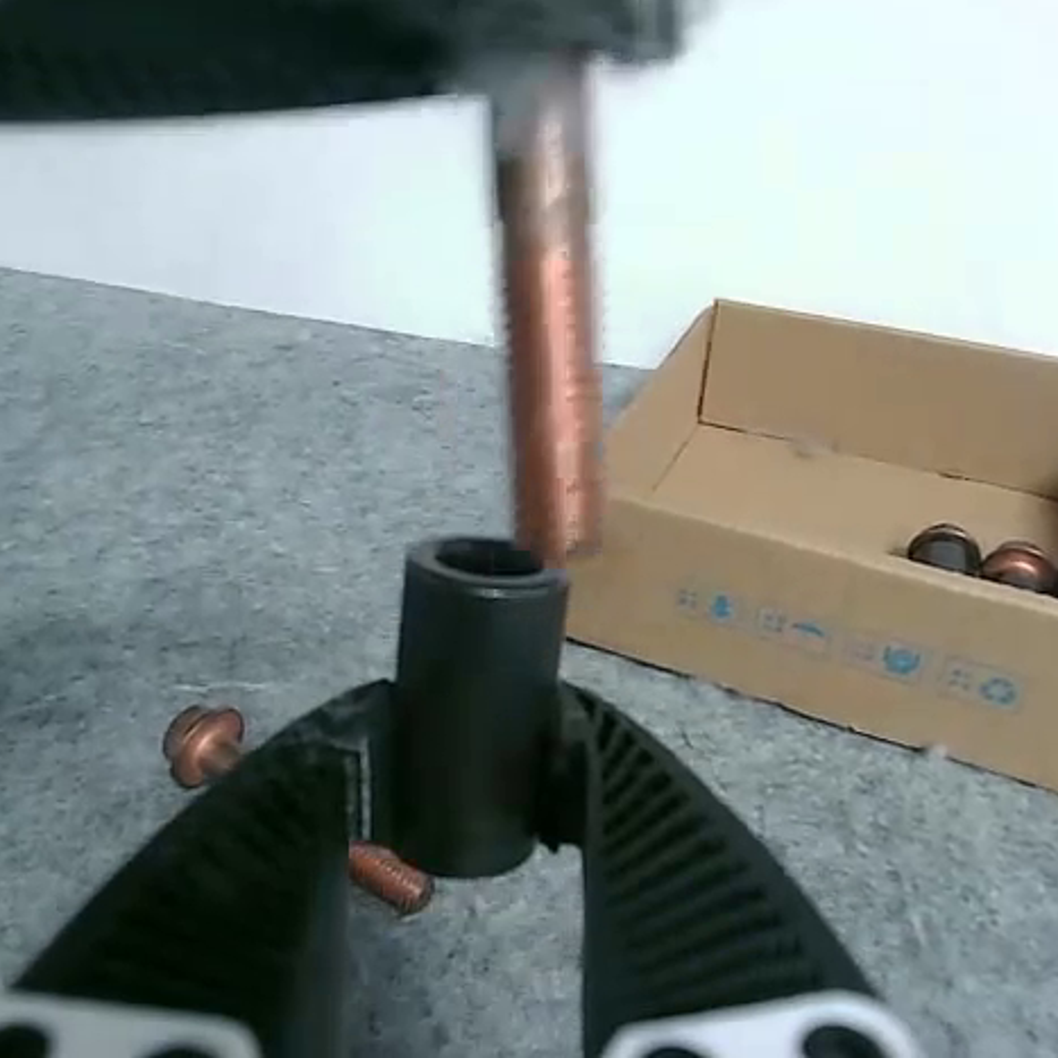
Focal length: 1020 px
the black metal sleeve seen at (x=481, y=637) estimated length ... 1.5 inches
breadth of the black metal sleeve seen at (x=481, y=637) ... 0.8 inches
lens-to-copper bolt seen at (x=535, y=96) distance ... 3.5 inches
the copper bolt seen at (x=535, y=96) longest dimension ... 1.8 inches
